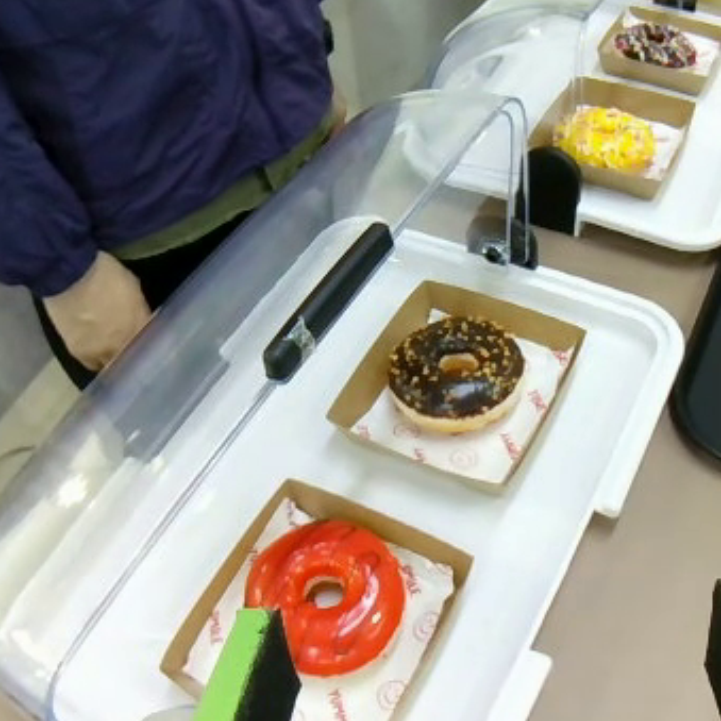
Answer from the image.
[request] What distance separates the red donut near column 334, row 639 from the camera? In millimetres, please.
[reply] 394mm
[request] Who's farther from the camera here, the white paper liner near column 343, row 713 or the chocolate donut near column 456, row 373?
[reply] the chocolate donut
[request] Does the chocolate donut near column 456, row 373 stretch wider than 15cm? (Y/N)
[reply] N
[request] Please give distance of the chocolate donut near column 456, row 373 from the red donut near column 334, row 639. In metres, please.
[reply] 0.199m
